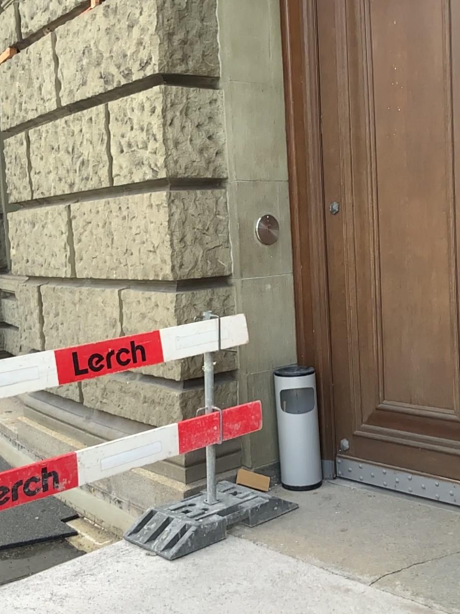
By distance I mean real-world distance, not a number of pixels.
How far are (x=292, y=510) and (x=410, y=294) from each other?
1.20 meters

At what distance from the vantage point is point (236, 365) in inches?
167

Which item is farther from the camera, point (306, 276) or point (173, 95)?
point (306, 276)

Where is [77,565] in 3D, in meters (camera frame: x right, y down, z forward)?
(-0.65, 1.11, 3.43)

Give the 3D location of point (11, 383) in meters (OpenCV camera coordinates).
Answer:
(-0.86, 0.30, 3.13)

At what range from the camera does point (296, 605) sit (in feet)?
9.66

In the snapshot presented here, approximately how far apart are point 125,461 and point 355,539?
3.50 ft

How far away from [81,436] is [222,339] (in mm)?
1620

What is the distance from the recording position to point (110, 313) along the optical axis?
454 cm

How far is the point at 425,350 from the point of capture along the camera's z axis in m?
3.82

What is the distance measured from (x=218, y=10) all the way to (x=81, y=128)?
3.62ft

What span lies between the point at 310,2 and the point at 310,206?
3.44ft

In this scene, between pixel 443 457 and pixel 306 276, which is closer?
pixel 443 457

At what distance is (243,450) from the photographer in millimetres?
4244

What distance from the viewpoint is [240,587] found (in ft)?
10.2

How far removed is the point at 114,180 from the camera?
14.1 ft

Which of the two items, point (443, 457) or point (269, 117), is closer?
point (443, 457)

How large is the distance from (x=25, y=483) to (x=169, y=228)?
1.44m

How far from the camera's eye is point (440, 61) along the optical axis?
3589 mm

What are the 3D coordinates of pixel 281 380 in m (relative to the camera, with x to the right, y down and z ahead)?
(0.27, 0.38, 4.15)

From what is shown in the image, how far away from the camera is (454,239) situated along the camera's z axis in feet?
11.9
